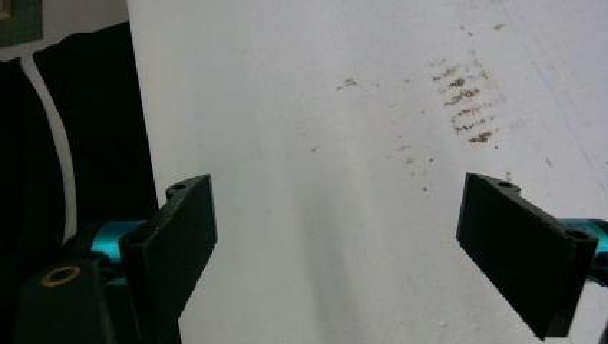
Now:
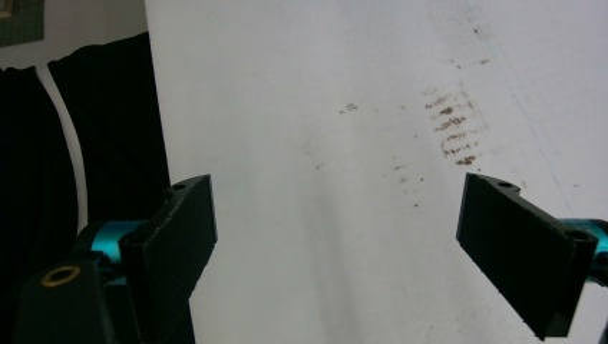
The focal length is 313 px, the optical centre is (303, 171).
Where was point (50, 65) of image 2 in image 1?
[36, 55]
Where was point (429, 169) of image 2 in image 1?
[439, 149]
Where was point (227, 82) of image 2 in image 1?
[213, 61]
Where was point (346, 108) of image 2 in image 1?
[344, 83]
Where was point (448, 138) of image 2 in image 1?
[459, 113]
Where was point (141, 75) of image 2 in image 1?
[129, 63]
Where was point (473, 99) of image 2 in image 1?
[488, 69]
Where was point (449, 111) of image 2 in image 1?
[460, 82]
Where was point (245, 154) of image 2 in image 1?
[234, 137]
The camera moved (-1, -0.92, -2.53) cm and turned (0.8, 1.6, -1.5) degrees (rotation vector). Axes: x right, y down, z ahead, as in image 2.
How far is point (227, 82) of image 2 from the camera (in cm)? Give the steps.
In image 1: (213, 61)
Lens distortion: small
Without the rotation = (213, 61) rotated by (-0.8, -1.6, 1.5) degrees = (207, 63)
Disparity in x = 207 - 227 = -20 px
Pixels from centre = 207 - 303 = -96 px
Depth = (focal length · move right - pixels from centre · move ahead) / disparity = (313 · (-1) - (-96) · (-2.53)) / (-20) = (-313 - 242.88) / (-20) = -555.88 / (-20) = 27.8 cm
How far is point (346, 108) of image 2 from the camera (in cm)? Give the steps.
In image 1: (344, 83)
Lens distortion: small
Without the rotation = (344, 83) rotated by (-0.8, -1.6, 1.5) degrees = (337, 89)
Disparity in y = 89 - 108 = -19 px
Pixels from centre = 89 - 171 = -82 px
Depth = (focal length · move down - pixels from centre · move ahead) / disparity = (313 · (-0.92) - (-82) · (-2.53)) / (-19) = (-287.96 - 207.46) / (-19) = -495.42 / (-19) = 26.1 cm
